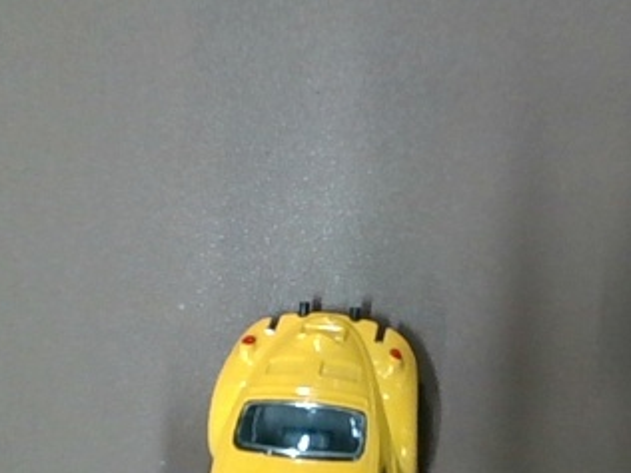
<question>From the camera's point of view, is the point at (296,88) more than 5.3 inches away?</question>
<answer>Yes.</answer>
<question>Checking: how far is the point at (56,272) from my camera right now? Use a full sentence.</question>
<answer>The point at (56,272) appears at a camera distance of 7.6 inches.</answer>
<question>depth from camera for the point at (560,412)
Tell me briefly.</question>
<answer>The camera depth at the point at (560,412) is 6.7 inches.</answer>
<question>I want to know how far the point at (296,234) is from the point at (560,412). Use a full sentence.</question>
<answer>A straight line from the point at (296,234) to the point at (560,412) would be 2.9 inches long.</answer>
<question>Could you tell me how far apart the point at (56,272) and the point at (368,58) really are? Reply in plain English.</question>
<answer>Straight-line distance, the point at (56,272) to the point at (368,58): 3.6 inches.</answer>
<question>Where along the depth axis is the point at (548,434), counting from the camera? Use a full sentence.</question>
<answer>The estimated depth of the point at (548,434) from the camera is 6.7 inches.</answer>
